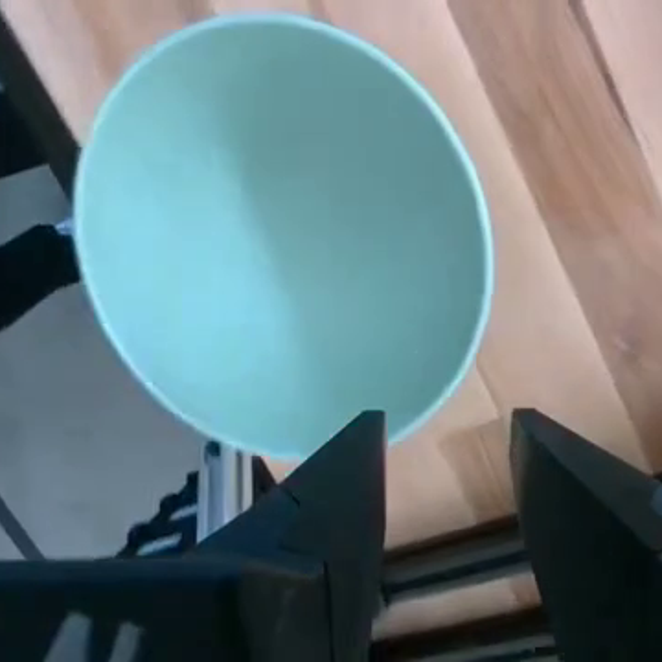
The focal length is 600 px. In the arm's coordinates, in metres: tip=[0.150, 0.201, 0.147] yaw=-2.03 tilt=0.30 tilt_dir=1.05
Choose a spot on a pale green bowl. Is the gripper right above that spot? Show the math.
Pale green bowl: at (287, 265)
Going straight down, the gripper lands at: (535, 255)
Offset right in the image ≈ -0.108 m
Offset up in the image ≈ -0.009 m
Image right, in the arm's axes = (cos(yaw), sin(yaw)) = (cos(-2.03), sin(-2.03)) = (-0.443, -0.896)
Image up, in the arm's axes = (-sin(yaw), cos(yaw)) = (0.896, -0.443)
Move = offset right × image right + offset up × image up = -0.108 × (-0.443, -0.896) + (-0.009) × (0.896, -0.443) = (0.040, 0.101) m
Target = tip + move = (0.150, 0.201) + (0.040, 0.101) = (0.190, 0.302) m
Distance to move = √(0.040² + 0.101²) = 0.109 m
Lined up (within 0.02 m)? 0.109 ≥ 0.02, so no
